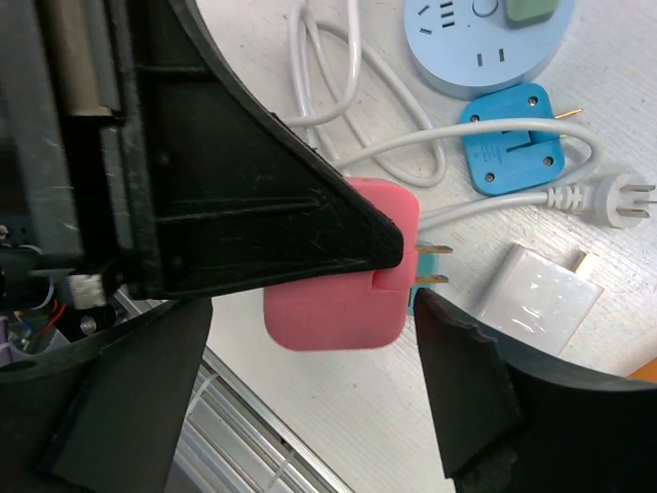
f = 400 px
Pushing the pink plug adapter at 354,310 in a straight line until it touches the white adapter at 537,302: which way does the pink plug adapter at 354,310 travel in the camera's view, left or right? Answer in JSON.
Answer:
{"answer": "right"}
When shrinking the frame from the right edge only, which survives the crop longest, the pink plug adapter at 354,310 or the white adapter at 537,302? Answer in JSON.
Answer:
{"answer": "the pink plug adapter"}
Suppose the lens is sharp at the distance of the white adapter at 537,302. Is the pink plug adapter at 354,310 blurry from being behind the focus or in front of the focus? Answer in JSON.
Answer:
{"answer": "in front of the focus"}
